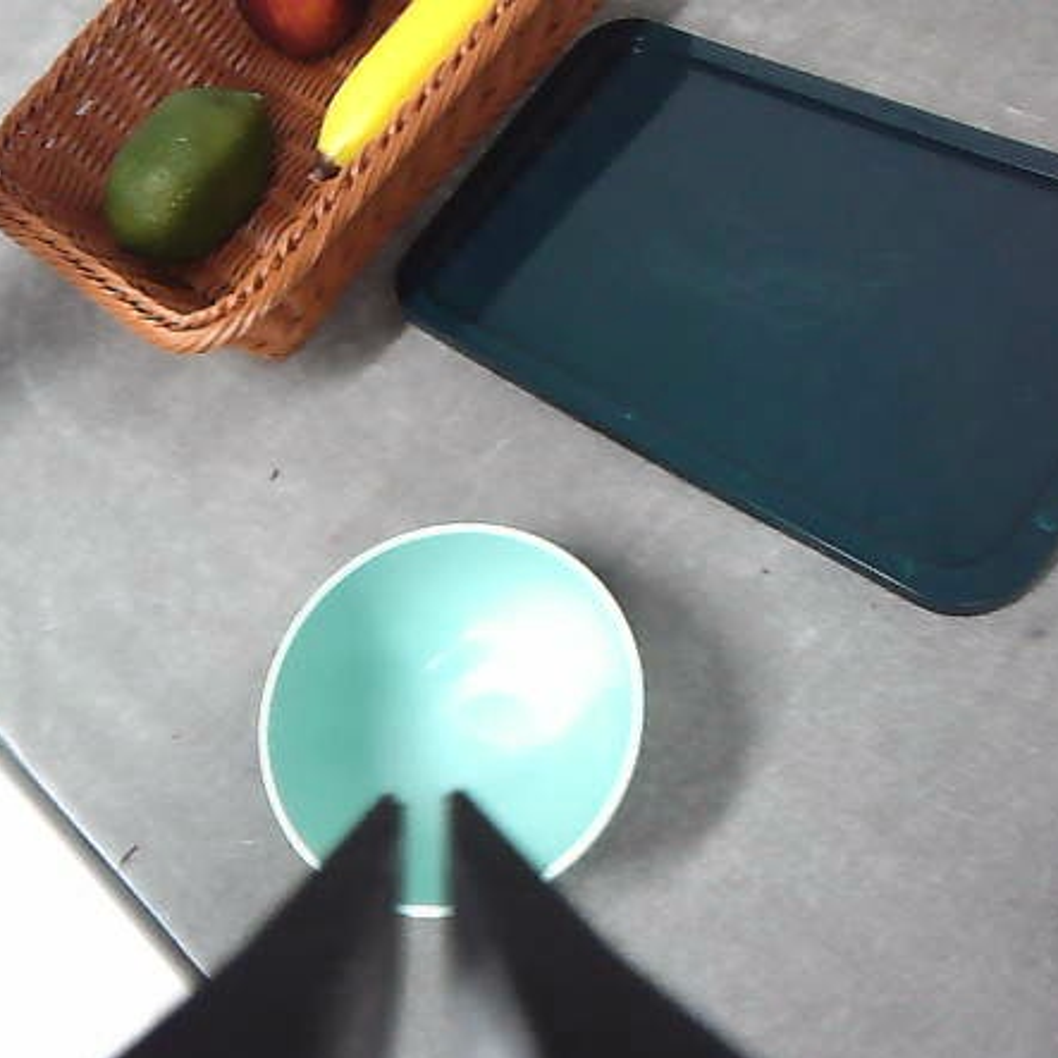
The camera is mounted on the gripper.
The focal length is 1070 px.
Q: For a narrow frame that holds only half the photo, right or left, which half should go in so the part of the dark tray at pixel 870,316 is included?
A: right
Q: If the camera photo were rotated 360 degrees, which side of the banana at pixel 378,96 would the avocado at pixel 192,173 appear on: left or right?
A: left
Q: To guide a person at the camera from the banana at pixel 378,96 to the avocado at pixel 192,173, do I say go right or left?
A: left
